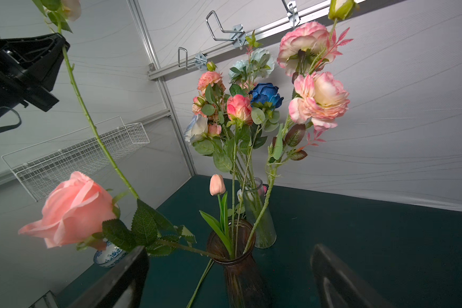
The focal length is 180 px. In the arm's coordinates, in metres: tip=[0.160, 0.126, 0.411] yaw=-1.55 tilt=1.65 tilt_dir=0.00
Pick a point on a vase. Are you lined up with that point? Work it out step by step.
Vase: at (248, 293)
Where the gripper would land if lowered vertically: below the image
Error right in the image ≈ -0.026 m
Error up in the image ≈ 0.173 m
Image right, in the arm's axes = (cos(yaw), sin(yaw)) = (cos(-1.55), sin(-1.55)) = (0.021, -1.000)
Image up, in the arm's axes = (-sin(yaw), cos(yaw)) = (1.000, 0.021)
Move = error right · image right + error up · image up = -0.026 · (0.021, -1.000) + 0.173 · (1.000, 0.021) = (0.172, 0.030) m
Target = tip + move = (0.160, 0.126) + (0.172, 0.030) = (0.332, 0.156) m
Distance to move = √(0.172² + 0.030²) = 0.175 m
Lined up (within 0.02 m)? 0.175 ≥ 0.02, so no
